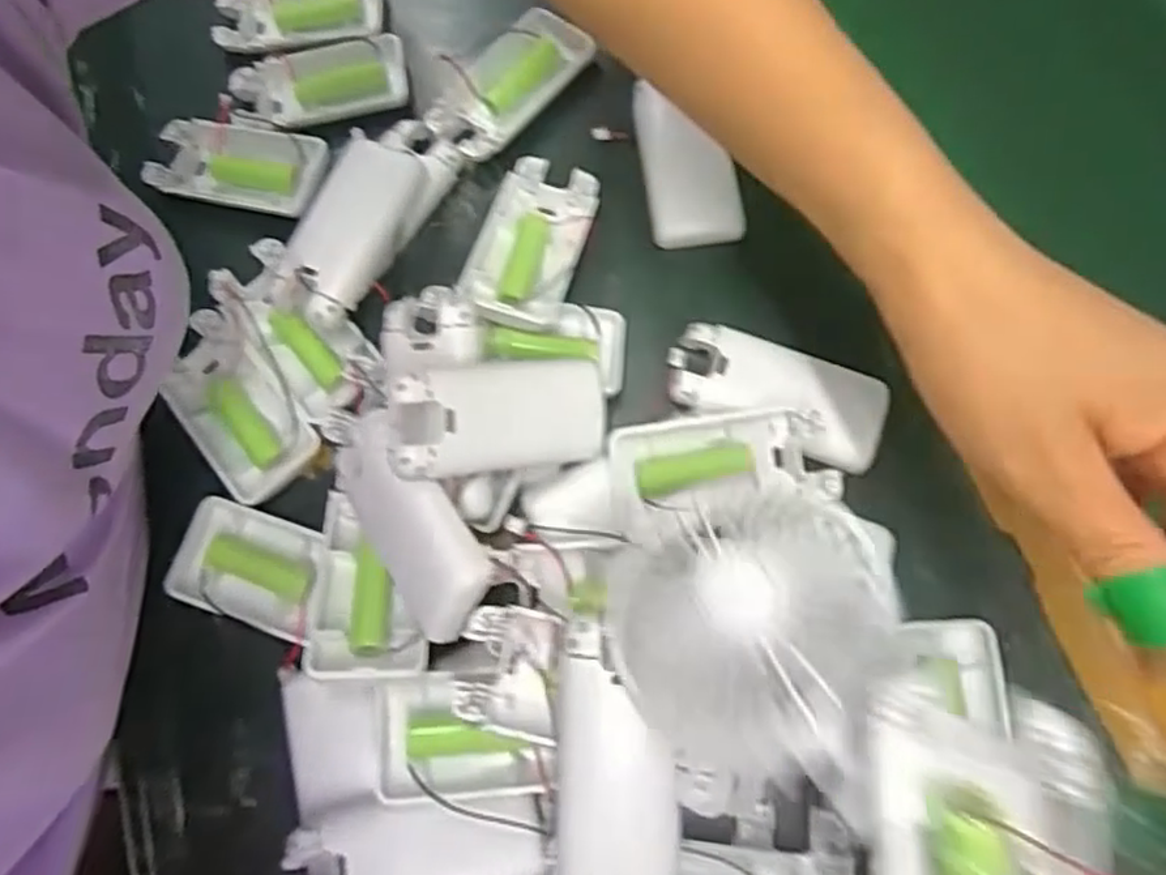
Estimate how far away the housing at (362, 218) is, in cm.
40.5
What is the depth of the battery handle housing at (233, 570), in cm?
36.8
